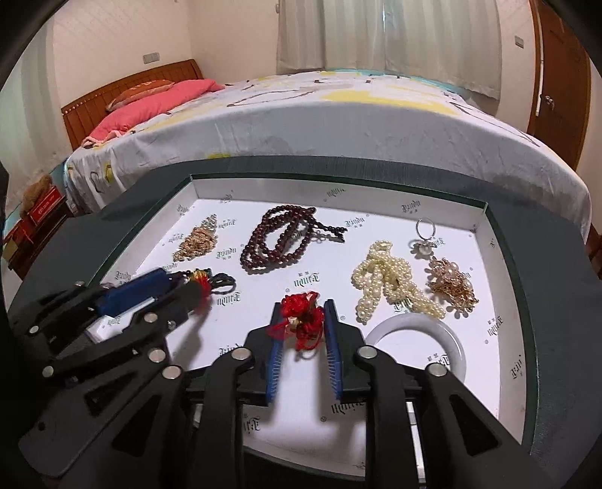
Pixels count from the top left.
Which one's nearer, the white tray @ (485,271) or the red knotted tassel @ (304,324)? Format: JSON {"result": "red knotted tassel"}
Next, the distance between the white tray @ (485,271) and point (266,385). Answer in cm. Format: JSON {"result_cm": 19.0}
Range to point (157,344)? Answer in cm. Format: JSON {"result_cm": 7.9}
Looking at this photo, what's the depth of point (187,352)? Answer in cm. Format: JSON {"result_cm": 13.2}
Estimate the real-world distance between point (273,137) and the red knotted tassel @ (304,324). Answer in cm. Format: JSON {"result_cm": 35.3}
closest to cam between point (251,447) and point (286,206)? Format: JSON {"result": "point (251,447)"}
Estimate the distance from the camera to point (266,385). Answer in cm. Format: JSON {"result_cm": 6.4}
